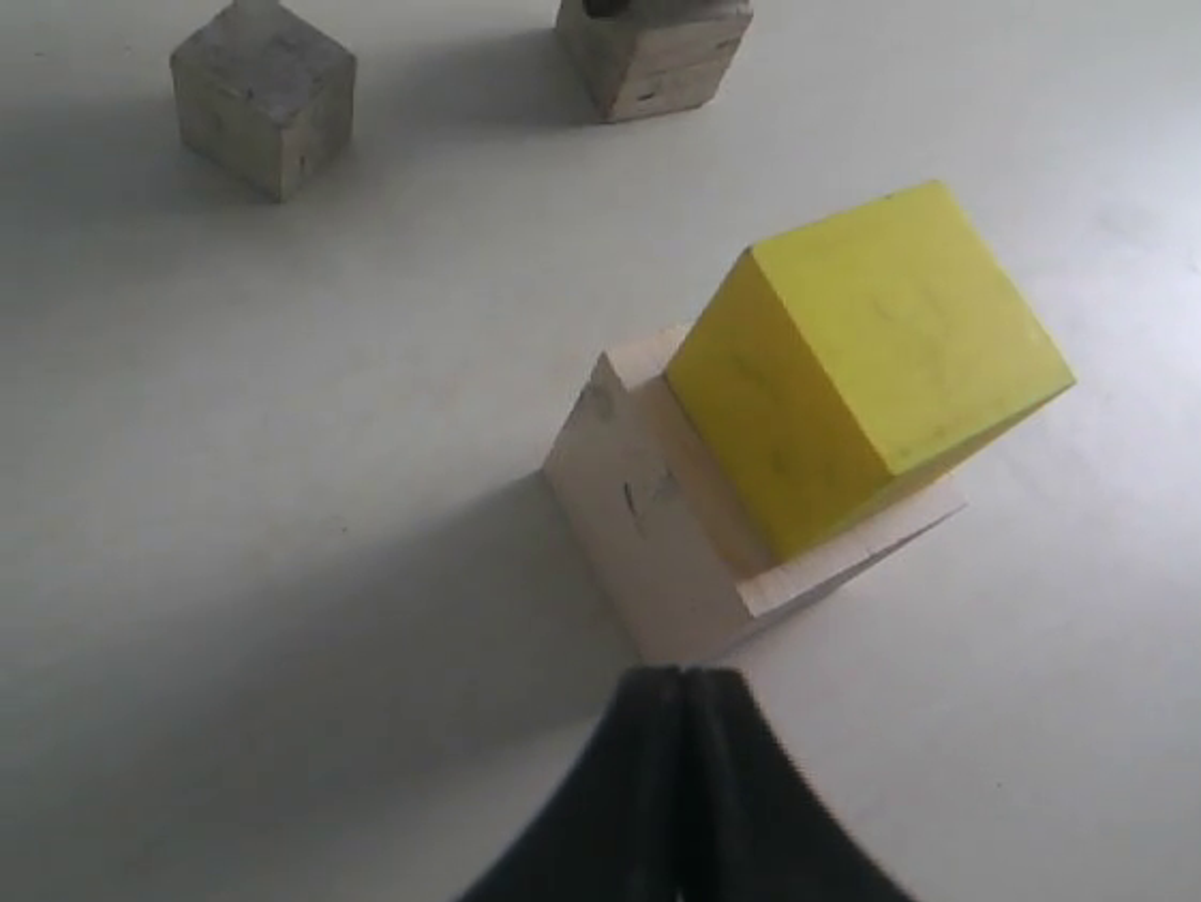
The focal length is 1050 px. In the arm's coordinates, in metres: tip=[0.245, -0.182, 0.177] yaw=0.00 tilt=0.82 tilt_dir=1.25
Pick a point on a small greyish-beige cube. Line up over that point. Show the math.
Small greyish-beige cube: at (264, 84)
Spot straight below the gripper: (453, 853)
Error right in the image ≈ -0.080 m
Error up in the image ≈ 0.218 m
Image right, in the arm's axes = (cos(yaw), sin(yaw)) = (cos(0.00), sin(0.00)) = (1.000, 0.000)
Image up, in the arm's axes = (-sin(yaw), cos(yaw)) = (0.000, 1.000)
Move = error right × image right + error up × image up = -0.080 × (1.000, 0.000) + 0.218 × (0.000, 1.000) = (-0.080, 0.218) m
New position = tip + move = (0.245, -0.182) + (-0.080, 0.218) = (0.165, 0.036) m
Distance to move = √((-0.080)² + 0.218²) = 0.232 m
Lined up already (within 0.02 m)? 0.232 ≥ 0.02, so no
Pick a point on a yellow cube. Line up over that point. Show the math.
Yellow cube: at (863, 348)
Spot straight below the gripper: (453, 853)
Error right in the image ≈ 0.061 m
Error up in the image ≈ 0.097 m
Image right, in the arm's axes = (cos(yaw), sin(yaw)) = (cos(0.00), sin(0.00)) = (1.000, 0.000)
Image up, in the arm's axes = (-sin(yaw), cos(yaw)) = (0.000, 1.000)
Move = error right × image right + error up × image up = 0.061 × (1.000, 0.000) + 0.097 × (0.000, 1.000) = (0.061, 0.097) m
New position = tip + move = (0.245, -0.182) + (0.061, 0.097) = (0.306, -0.085) m
Distance to move = √(0.061² + 0.097²) = 0.115 m
Lined up already (within 0.02 m)? 0.115 ≥ 0.02, so no
